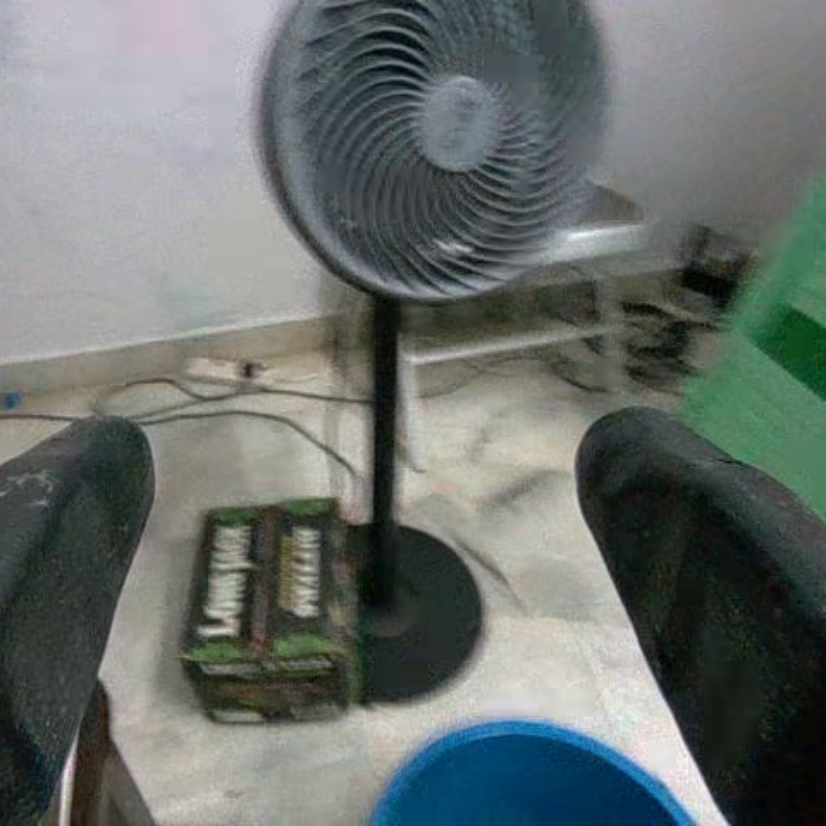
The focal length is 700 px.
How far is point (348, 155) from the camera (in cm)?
48.7
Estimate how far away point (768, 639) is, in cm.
6.4
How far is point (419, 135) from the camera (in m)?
0.486
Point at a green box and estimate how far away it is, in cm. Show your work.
Pixel: (276, 610)
Edge pixels: (267, 506), (272, 719)
Span in the image = √((272 - 267)² + (719 - 506)²) = 213 px
Real span ≈ 25.8 cm
Distance = focal length × real span / span in the image = 700 × 25.8 / 213 = 84.8 cm
